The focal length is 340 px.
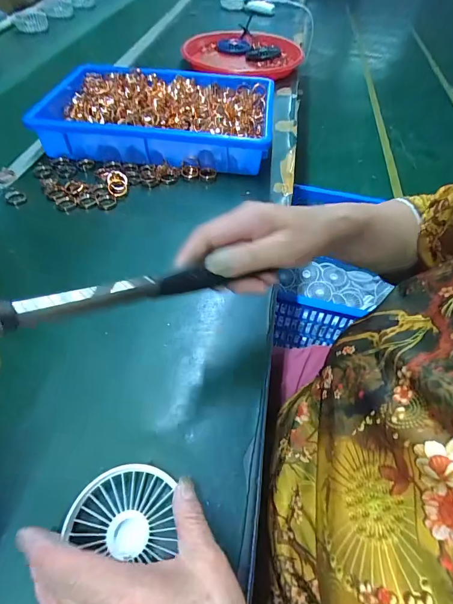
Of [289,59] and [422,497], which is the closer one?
[422,497]

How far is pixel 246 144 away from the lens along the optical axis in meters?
0.471

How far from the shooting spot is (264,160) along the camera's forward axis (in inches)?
19.78

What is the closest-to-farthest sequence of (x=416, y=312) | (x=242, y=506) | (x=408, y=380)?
(x=408, y=380), (x=416, y=312), (x=242, y=506)

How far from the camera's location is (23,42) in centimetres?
83.9

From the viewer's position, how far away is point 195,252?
24.4 centimetres

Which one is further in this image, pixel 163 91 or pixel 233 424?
pixel 163 91

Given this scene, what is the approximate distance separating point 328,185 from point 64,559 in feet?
7.200

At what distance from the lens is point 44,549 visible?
0.632ft

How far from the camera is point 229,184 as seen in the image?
1.728ft

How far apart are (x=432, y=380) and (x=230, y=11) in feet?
4.064

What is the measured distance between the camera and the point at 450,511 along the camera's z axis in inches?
6.10

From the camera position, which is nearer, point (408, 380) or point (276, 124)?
point (408, 380)

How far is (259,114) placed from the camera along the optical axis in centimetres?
56.3

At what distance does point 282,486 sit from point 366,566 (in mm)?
139

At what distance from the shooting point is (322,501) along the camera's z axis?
0.742 ft

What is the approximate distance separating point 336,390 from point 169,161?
1.348 ft

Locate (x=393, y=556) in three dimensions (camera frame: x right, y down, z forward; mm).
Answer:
(85, 130, 171)

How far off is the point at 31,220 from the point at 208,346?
1.010 feet

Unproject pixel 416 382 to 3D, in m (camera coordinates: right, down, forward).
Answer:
(0.109, 0.046, 0.193)

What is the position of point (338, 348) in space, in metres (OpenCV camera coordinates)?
(0.090, 0.037, 0.270)

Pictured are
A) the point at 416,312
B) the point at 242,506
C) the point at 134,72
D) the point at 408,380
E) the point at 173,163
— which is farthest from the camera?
the point at 134,72

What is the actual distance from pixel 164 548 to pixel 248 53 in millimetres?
965
